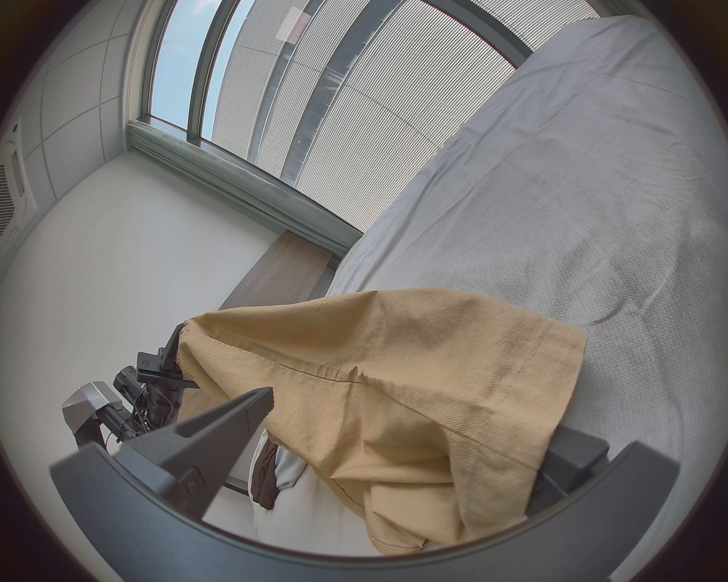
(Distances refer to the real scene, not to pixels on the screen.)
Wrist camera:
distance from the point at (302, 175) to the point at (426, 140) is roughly 80.3cm
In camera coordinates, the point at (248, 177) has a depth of 106.3cm.
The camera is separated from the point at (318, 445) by 14.5cm.
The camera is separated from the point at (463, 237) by 26.1cm.
